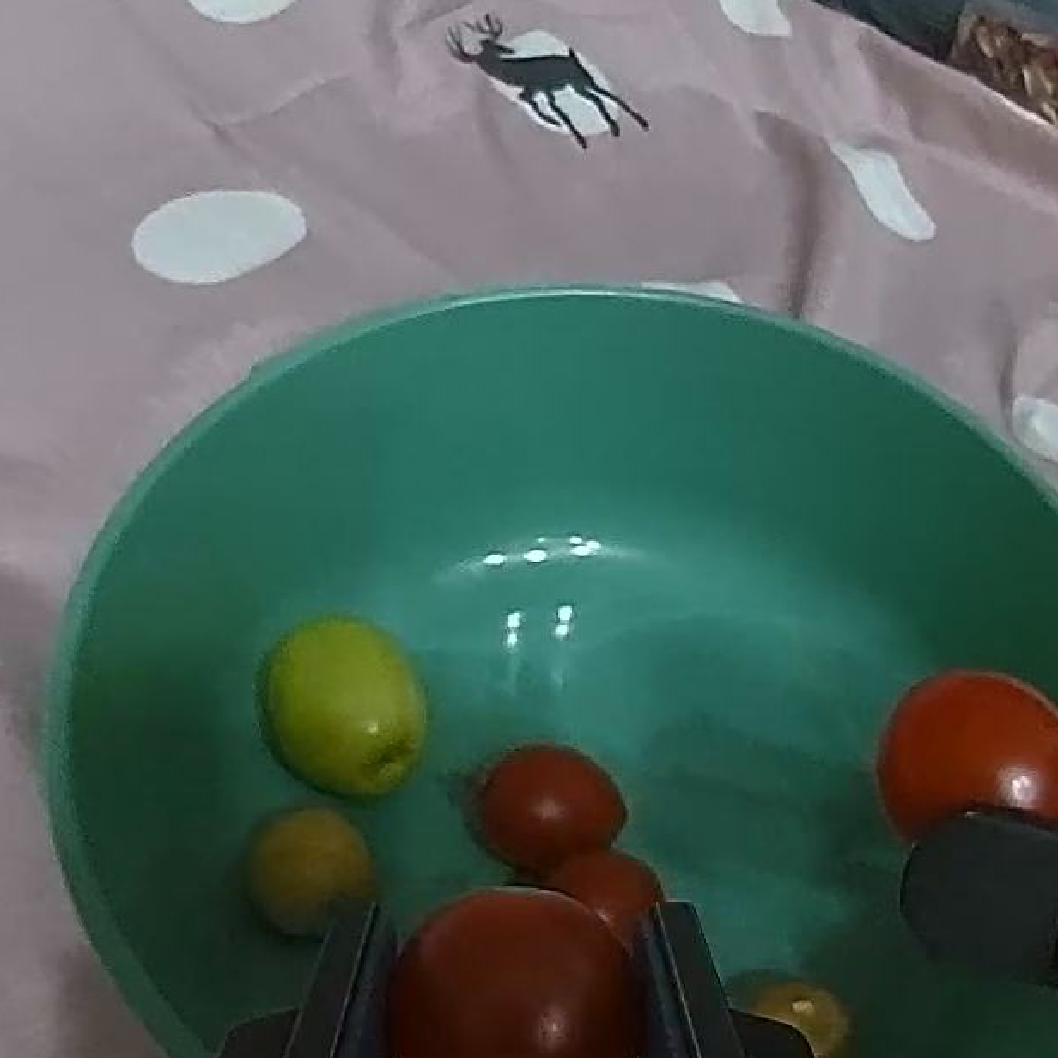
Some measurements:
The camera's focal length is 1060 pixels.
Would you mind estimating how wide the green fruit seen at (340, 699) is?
36 millimeters

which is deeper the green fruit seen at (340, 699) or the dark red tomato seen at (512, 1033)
the green fruit

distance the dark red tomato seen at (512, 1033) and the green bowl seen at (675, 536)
190 millimeters

